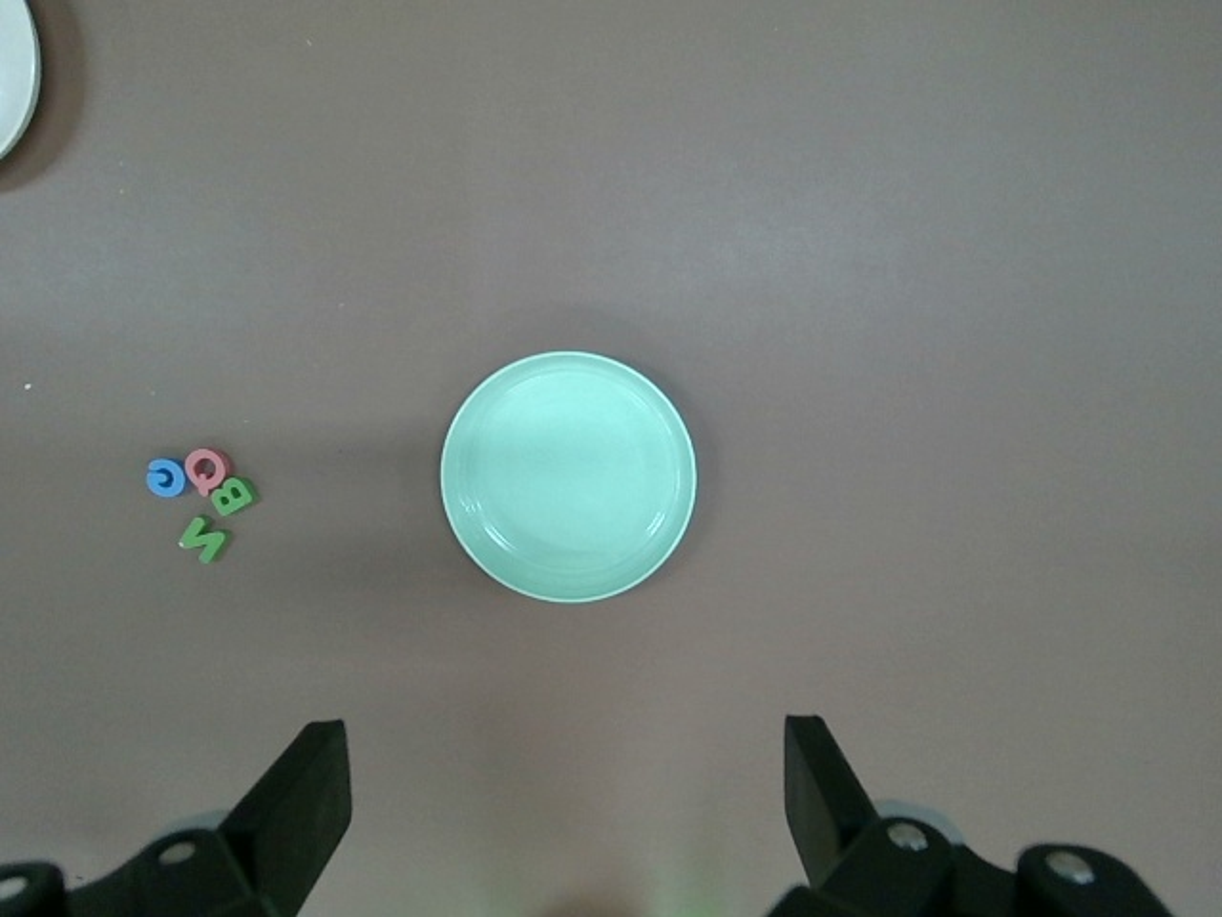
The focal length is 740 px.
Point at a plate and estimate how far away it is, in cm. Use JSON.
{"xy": [566, 457], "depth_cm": 59.2}
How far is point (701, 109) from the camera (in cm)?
54.8
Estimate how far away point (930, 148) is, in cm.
55.0
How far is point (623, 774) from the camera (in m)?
0.642
